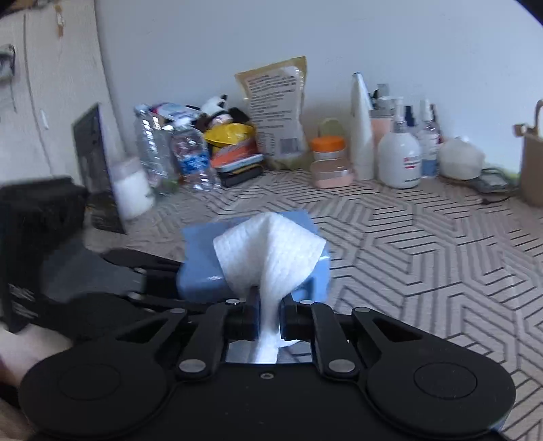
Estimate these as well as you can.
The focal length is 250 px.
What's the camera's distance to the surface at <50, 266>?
110 millimetres.
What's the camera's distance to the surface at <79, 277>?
126 millimetres.
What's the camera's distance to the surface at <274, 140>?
478 millimetres.
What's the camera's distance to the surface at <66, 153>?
747 millimetres.
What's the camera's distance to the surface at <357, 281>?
219 millimetres.
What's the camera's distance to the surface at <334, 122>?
479 millimetres.
